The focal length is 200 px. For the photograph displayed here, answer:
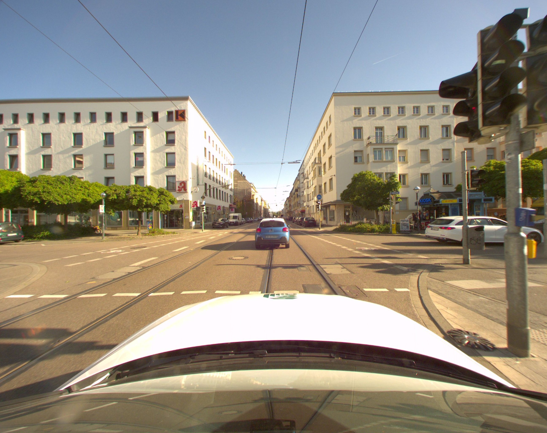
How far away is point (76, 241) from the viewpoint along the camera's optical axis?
16636 mm

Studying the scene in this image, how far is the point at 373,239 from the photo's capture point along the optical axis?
13.3 m

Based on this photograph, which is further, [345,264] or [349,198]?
[349,198]

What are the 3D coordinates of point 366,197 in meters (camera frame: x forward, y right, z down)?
(18.06, 7.90, -1.51)

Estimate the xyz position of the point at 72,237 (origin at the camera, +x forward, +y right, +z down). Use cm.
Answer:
(1916, -1922, 206)

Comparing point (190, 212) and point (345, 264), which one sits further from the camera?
point (190, 212)

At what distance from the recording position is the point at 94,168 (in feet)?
91.7

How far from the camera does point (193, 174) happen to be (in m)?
29.4

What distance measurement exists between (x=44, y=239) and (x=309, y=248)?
76.4 ft

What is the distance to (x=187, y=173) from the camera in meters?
27.9

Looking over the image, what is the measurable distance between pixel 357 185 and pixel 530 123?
17633 millimetres

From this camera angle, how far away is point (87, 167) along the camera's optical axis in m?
27.9

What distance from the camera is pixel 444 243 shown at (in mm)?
11020

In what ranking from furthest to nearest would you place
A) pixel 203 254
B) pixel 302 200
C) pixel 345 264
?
pixel 302 200
pixel 203 254
pixel 345 264

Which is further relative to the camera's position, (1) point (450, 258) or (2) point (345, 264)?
(1) point (450, 258)

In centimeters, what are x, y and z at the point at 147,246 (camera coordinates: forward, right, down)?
(1191, -756, 181)

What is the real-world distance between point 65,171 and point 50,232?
15384 mm

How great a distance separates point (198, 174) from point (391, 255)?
2914 centimetres

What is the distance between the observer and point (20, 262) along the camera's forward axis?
328 inches

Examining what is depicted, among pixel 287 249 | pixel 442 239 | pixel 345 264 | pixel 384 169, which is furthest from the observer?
pixel 384 169

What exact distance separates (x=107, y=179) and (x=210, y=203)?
1447cm

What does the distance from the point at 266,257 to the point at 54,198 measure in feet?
65.7

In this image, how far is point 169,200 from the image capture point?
2160cm
